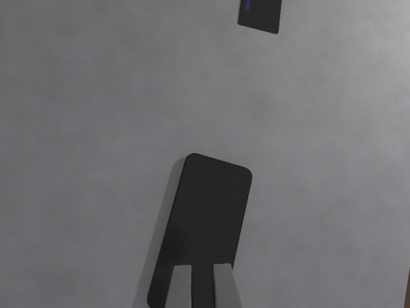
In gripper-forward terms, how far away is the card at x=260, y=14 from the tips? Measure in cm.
About 27 cm along the axis.
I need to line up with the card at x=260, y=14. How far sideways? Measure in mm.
Roughly 79 mm right.
